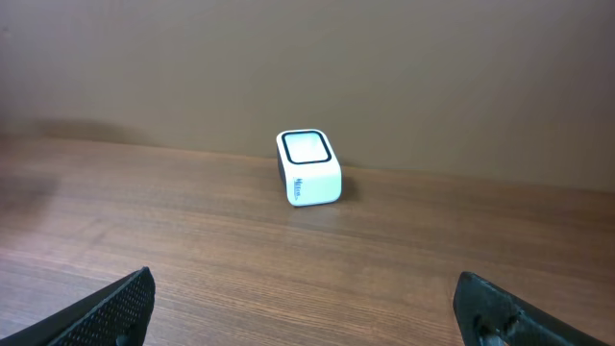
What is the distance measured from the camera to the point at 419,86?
54.3cm

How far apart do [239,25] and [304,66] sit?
0.140m

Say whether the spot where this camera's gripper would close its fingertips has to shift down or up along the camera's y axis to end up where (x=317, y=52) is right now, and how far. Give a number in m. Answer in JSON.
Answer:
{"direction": "up", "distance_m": 0.250}

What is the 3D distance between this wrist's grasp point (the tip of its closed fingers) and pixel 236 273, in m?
0.290

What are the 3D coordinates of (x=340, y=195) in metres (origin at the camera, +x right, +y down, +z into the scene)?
(0.062, 0.040, 0.534)

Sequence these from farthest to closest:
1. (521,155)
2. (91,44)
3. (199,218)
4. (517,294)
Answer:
(91,44)
(521,155)
(199,218)
(517,294)

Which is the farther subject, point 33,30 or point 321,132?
point 33,30

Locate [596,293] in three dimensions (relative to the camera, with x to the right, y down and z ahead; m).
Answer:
(0.318, 0.132, 0.337)

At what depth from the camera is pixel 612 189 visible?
54.1 cm

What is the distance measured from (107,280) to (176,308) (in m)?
0.102

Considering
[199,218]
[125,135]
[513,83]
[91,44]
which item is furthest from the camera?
[125,135]

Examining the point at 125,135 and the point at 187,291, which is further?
the point at 125,135

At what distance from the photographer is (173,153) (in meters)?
0.699

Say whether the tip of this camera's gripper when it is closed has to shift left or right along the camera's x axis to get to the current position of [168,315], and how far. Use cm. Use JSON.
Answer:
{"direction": "left", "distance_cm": 13.5}

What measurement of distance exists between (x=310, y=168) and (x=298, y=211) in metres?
0.070

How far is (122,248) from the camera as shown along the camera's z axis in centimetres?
40.3

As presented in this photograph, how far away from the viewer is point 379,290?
340mm

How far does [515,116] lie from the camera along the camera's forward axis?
52.6 cm

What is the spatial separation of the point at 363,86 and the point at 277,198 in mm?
254

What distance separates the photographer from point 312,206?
50.1 centimetres

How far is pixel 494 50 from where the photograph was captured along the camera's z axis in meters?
0.491

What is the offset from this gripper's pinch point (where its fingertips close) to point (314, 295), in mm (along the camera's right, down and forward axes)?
(11, 97, 239)

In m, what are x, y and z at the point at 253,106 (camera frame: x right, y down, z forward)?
(-0.104, -0.134, 0.633)

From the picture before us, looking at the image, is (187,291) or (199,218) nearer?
(187,291)

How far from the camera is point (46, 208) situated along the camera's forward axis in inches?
19.31

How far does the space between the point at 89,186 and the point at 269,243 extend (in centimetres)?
37.5

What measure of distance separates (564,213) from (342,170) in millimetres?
365
